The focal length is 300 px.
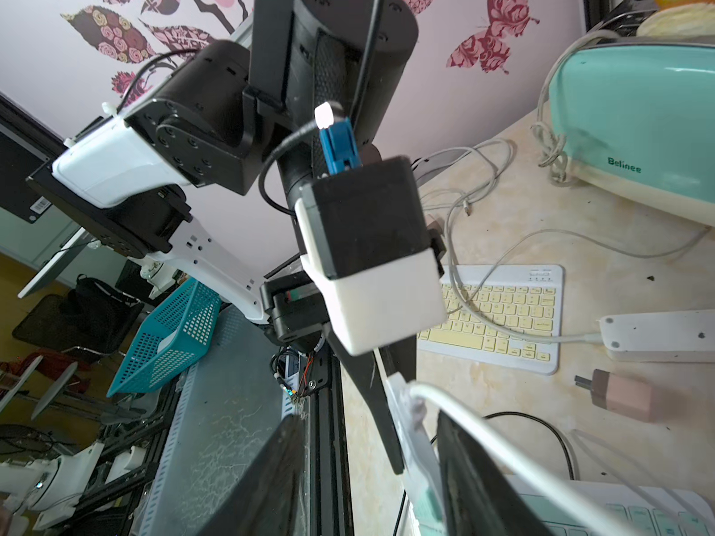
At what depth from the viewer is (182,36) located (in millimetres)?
540

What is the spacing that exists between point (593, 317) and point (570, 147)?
0.816 feet

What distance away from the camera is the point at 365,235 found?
0.256ft

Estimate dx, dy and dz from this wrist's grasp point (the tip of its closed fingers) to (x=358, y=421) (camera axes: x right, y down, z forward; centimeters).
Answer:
(-0.2, 17.9, 38.7)

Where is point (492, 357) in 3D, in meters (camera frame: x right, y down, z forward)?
(0.187, 0.114, 0.412)

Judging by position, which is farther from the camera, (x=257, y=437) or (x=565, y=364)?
(x=257, y=437)

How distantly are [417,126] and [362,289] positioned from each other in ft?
2.32

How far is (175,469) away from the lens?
0.68 meters

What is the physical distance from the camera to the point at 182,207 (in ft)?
1.29

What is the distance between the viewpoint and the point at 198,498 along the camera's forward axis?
0.59 m

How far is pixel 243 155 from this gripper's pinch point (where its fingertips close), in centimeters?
16.3

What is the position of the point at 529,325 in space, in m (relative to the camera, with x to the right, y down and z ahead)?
(0.235, 0.072, 0.403)

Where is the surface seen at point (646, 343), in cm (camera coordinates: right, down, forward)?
(30.3, 7.3, 30.6)

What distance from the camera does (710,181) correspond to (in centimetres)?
31.1

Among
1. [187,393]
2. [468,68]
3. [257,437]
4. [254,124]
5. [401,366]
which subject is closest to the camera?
[401,366]

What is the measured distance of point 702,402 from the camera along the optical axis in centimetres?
28.1

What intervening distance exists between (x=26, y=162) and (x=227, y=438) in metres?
0.67

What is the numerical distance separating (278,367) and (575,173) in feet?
2.09

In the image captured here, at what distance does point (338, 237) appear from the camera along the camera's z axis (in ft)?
0.25

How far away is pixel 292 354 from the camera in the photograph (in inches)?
25.08

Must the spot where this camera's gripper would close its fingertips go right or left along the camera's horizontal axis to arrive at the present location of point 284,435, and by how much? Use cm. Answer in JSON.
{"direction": "left", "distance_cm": 2.3}

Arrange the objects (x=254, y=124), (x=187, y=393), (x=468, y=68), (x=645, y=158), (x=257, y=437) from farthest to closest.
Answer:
(x=187, y=393) → (x=468, y=68) → (x=257, y=437) → (x=645, y=158) → (x=254, y=124)

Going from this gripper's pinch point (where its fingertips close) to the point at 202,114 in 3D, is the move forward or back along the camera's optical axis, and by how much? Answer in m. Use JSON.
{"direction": "forward", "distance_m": 0.083}

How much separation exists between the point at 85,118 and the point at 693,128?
95.6 centimetres

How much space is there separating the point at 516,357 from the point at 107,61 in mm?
829

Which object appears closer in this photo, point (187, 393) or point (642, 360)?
point (642, 360)

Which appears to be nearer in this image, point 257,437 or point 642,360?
point 642,360
